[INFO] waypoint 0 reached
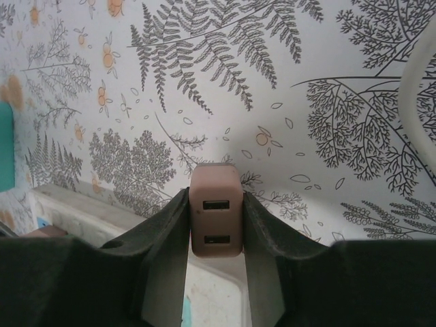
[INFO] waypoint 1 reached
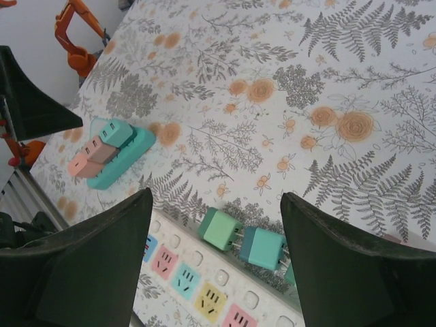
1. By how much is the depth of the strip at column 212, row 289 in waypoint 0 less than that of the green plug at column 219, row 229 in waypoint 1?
169 mm.
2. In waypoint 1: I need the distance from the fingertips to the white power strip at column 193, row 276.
220 mm.
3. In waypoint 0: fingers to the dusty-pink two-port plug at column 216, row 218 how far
23 mm.
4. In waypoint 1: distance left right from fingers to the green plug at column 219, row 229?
1 mm to the right.
